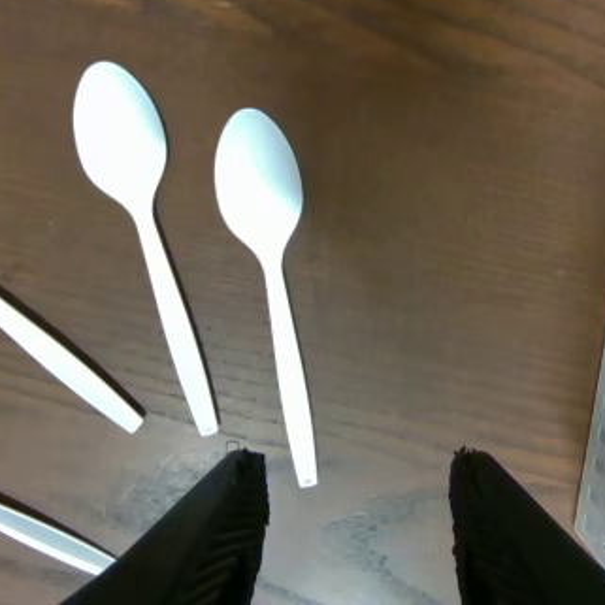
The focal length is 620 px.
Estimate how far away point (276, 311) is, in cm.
27.5
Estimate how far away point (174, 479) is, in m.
0.272
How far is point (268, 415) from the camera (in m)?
0.275
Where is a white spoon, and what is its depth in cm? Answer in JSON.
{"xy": [257, 174], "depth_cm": 27.3}
